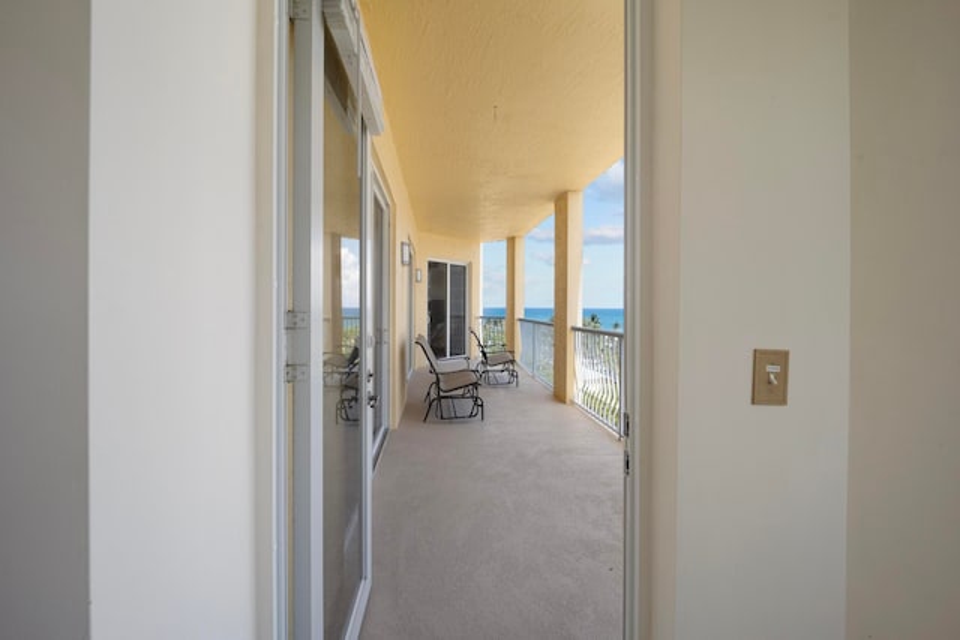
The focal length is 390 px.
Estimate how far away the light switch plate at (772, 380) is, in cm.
85.3
